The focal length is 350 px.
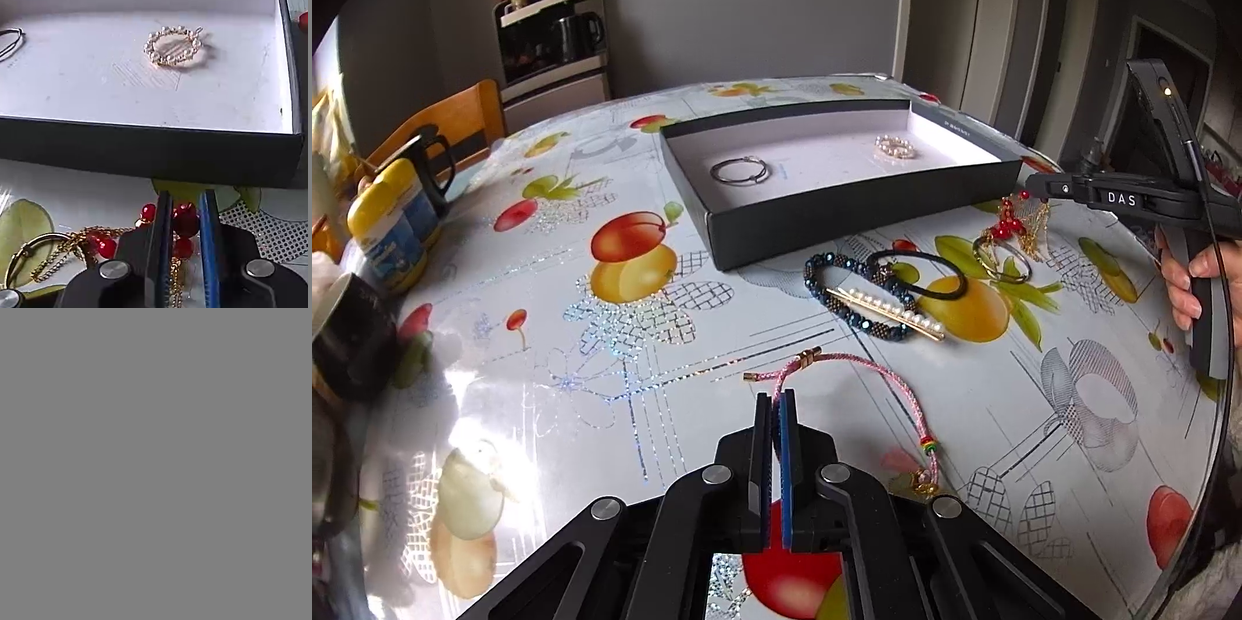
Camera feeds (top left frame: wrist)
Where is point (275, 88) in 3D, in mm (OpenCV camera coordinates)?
(76, -41, 210)

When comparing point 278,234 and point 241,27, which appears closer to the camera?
point 278,234

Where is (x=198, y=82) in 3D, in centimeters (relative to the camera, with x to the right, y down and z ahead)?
(2.9, -4.6, 22.2)

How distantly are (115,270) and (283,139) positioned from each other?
94 mm

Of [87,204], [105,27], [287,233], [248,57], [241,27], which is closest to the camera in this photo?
[287,233]

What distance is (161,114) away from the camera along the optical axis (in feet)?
0.69

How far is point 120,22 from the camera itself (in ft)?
0.91

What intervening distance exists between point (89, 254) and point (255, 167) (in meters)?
0.09

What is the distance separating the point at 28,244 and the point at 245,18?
0.23m

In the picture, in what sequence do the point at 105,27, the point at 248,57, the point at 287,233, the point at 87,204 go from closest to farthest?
the point at 287,233 < the point at 87,204 < the point at 248,57 < the point at 105,27

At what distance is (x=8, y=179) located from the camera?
19.8 centimetres

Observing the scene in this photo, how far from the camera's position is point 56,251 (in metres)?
0.17

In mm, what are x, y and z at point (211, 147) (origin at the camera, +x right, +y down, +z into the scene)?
(25, -3, 152)

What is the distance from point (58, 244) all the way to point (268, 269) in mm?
121

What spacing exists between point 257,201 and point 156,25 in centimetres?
17.0

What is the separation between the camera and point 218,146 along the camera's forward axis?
0.492 ft

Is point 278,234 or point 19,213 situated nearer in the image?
point 278,234

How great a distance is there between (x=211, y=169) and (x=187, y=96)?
6.5cm

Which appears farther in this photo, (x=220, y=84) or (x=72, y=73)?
(x=72, y=73)

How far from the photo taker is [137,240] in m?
0.09

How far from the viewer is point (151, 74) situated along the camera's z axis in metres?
0.23

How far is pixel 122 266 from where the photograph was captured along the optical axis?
3.06 inches

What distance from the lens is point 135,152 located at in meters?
0.17
